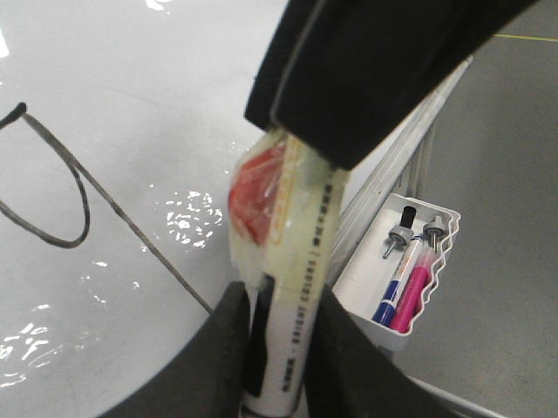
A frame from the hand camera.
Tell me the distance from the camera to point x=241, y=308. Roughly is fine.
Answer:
Somewhere near 96 mm.
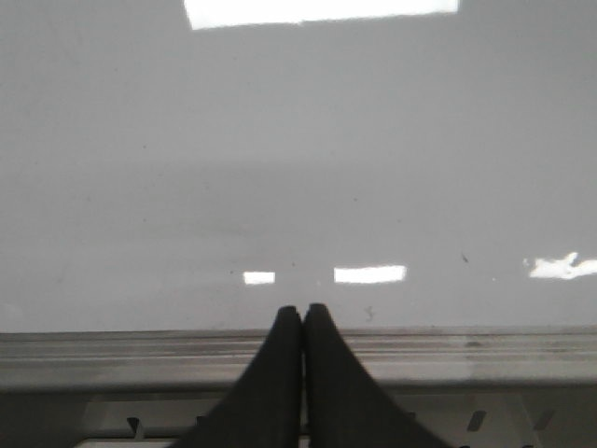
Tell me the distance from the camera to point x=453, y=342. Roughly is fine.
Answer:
Somewhere near 164 mm.
